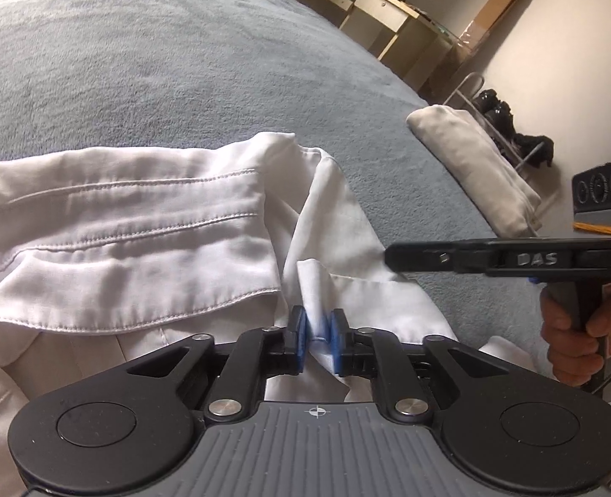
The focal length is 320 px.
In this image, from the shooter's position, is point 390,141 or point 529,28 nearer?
point 390,141

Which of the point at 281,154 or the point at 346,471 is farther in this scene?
the point at 281,154

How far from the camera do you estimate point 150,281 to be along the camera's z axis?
0.13 meters

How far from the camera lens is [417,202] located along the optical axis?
0.30 metres

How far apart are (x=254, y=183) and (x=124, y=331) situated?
0.344 feet

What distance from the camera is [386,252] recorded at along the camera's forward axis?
0.20 m

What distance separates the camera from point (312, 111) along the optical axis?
1.001 ft

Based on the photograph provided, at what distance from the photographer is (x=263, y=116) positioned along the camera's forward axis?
0.26 m

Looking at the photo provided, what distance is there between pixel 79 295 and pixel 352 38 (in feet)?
5.04

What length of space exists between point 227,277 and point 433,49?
1558 mm

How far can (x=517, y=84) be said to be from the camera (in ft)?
3.51

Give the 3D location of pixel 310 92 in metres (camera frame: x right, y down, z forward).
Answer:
(0.004, -0.176, 0.328)

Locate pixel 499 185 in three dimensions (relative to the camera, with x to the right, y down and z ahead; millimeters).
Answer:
(259, -83, 360)

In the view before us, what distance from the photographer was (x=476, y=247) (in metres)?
0.15

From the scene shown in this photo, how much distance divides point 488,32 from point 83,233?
1674 millimetres

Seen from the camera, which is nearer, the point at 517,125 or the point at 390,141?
the point at 390,141

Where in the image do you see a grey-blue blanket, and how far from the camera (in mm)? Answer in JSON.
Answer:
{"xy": [157, 74], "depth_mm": 226}

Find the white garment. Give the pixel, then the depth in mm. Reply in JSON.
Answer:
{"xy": [119, 234], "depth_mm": 131}

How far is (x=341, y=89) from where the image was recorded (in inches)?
14.81
